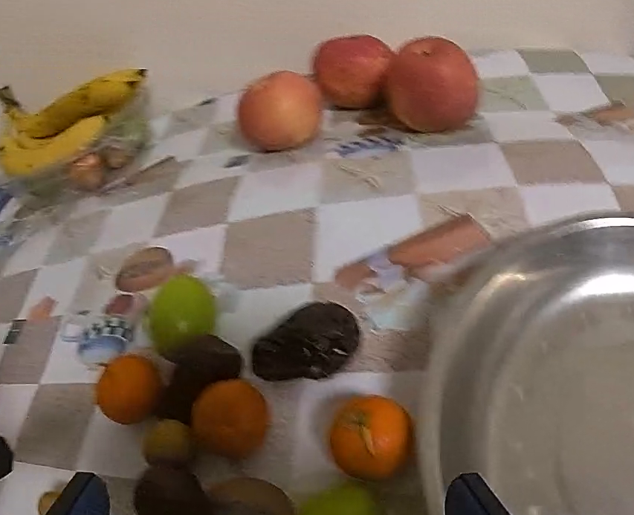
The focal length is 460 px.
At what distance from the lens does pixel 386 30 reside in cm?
44.7

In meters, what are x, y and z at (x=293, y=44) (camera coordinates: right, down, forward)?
(-0.020, -0.238, 0.469)

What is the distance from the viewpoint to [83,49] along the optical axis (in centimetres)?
46.8

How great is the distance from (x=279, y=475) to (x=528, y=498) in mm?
114

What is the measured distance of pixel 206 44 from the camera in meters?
0.47

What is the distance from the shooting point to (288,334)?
215 millimetres

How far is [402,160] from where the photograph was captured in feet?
1.07

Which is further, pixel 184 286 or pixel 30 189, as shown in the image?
pixel 30 189

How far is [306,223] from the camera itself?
301 millimetres

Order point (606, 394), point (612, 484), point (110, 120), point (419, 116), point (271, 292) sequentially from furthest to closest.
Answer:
point (110, 120)
point (419, 116)
point (271, 292)
point (606, 394)
point (612, 484)

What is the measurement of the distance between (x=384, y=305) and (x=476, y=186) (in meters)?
0.11

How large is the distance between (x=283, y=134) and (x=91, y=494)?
0.32 metres

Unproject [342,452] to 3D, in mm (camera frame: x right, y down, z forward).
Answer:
(11, 77, 169)

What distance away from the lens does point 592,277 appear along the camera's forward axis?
0.21 metres

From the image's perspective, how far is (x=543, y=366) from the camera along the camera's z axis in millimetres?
196

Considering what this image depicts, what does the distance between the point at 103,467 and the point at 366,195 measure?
0.23 metres

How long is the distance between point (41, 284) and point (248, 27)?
340 millimetres

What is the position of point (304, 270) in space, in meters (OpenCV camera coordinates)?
(-0.008, 0.008, 0.276)

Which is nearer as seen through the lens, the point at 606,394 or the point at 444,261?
the point at 606,394

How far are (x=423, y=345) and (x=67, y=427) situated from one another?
0.719ft

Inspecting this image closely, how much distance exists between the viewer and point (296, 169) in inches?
13.82

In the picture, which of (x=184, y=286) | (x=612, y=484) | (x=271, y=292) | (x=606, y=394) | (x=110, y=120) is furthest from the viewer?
(x=110, y=120)

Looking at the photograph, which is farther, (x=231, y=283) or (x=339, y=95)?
(x=339, y=95)
